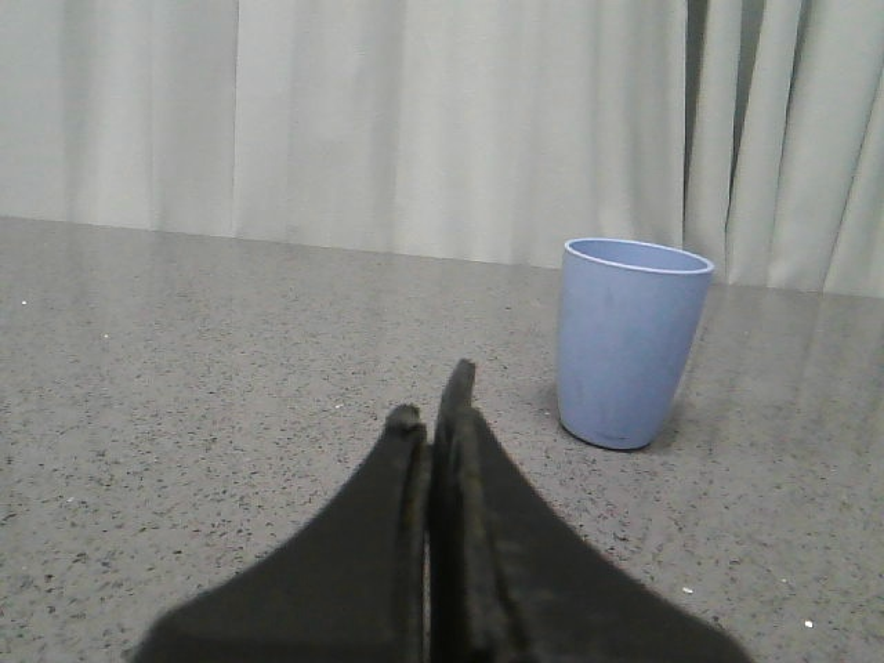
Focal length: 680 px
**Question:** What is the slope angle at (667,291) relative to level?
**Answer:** 83°

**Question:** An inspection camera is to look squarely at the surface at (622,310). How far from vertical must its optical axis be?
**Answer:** 84°

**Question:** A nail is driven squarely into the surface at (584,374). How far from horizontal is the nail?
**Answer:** 9°

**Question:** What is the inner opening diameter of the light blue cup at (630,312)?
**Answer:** 7.3cm

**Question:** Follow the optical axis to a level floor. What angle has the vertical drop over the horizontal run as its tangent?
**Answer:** 19°

